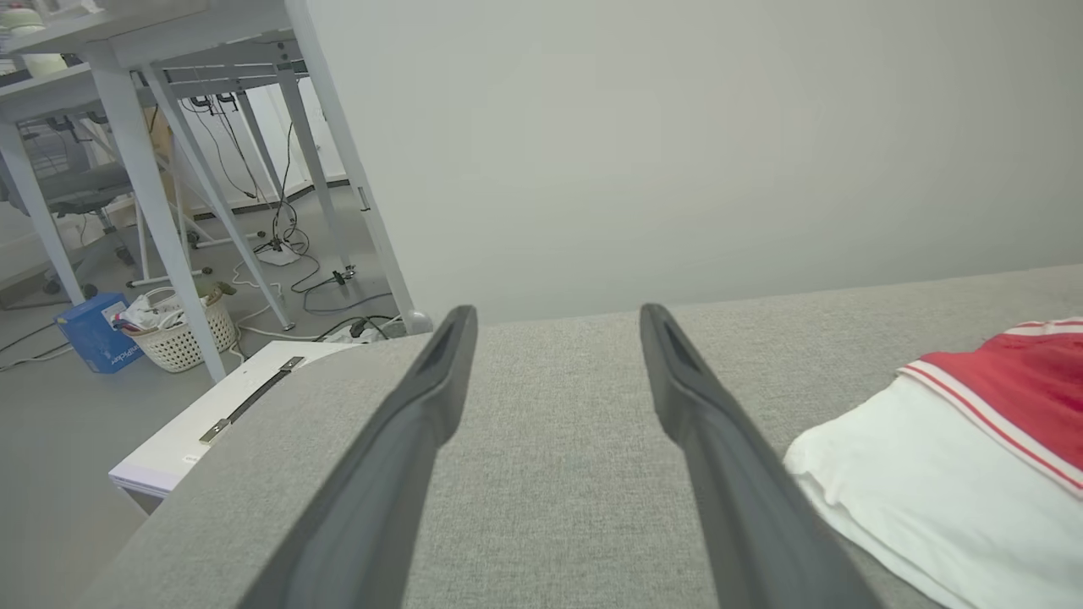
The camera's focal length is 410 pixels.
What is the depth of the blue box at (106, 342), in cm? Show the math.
Actual size ≈ 20.7 cm
Endpoints: (85, 301), (120, 368)
Apparent size = √((120 - 85)² + (368 - 301)²) = 76 px
Distance = focal length · actual size / apparent size = 410 · 20.7 / 76 = 111.7 cm
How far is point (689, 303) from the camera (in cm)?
59.8
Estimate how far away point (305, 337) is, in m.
1.154
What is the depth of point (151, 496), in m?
0.548
